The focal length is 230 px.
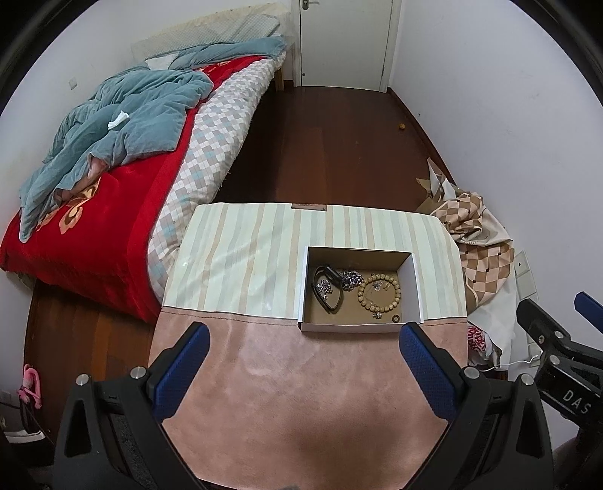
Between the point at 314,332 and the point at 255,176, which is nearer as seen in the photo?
the point at 314,332

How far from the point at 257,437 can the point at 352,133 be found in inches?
63.45

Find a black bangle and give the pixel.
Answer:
[327, 290]

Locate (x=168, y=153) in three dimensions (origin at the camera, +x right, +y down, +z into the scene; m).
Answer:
(-0.383, -0.292, 0.526)

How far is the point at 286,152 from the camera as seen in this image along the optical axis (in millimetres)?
1262

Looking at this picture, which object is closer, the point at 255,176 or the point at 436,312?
the point at 436,312

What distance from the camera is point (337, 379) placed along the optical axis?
32.2cm

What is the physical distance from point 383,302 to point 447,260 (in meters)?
0.176

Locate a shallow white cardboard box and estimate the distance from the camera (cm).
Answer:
(360,327), 31.1 cm

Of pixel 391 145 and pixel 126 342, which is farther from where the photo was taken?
pixel 391 145

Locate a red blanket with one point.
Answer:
(94,234)

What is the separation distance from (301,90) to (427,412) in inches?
92.75

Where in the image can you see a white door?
(343, 42)

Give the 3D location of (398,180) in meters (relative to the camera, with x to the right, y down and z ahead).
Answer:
(0.528, -0.420, 1.162)

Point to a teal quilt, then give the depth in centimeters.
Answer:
(124, 124), 50.1 centimeters

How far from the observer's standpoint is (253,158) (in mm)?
1240

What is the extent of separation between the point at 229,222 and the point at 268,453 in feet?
1.441

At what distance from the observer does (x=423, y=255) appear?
0.424 meters

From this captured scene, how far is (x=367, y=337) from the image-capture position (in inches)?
13.92

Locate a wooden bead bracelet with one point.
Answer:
(379, 295)

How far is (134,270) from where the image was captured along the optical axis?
0.388 meters

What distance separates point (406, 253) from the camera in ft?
1.149

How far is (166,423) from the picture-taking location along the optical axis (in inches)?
10.51
